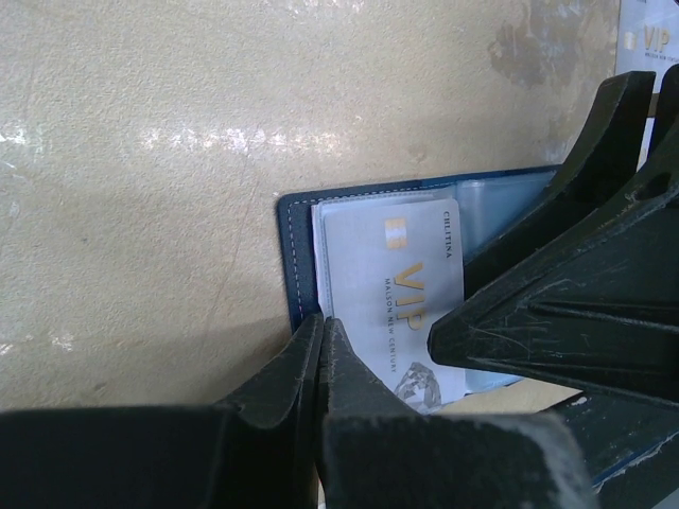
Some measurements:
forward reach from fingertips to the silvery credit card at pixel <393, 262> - 2.1cm
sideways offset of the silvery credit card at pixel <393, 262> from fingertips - 2.6cm to the right
